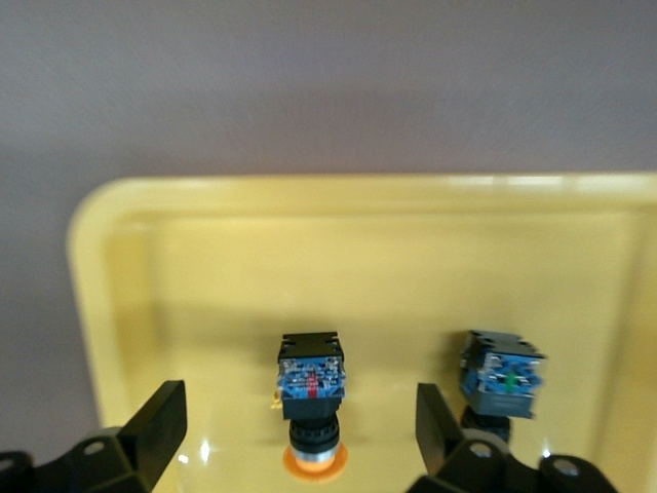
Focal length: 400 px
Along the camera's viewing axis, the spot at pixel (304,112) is twenty centimetres out.
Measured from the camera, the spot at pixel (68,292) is twenty-two centimetres away.
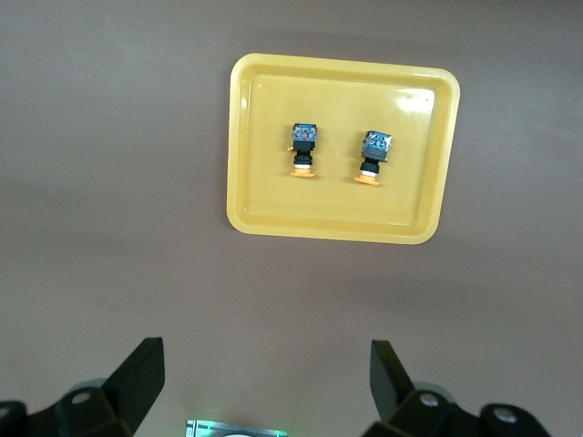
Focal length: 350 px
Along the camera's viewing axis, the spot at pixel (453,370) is sixty-five centimetres out.
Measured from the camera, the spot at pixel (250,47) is fifty-two centimetres away.
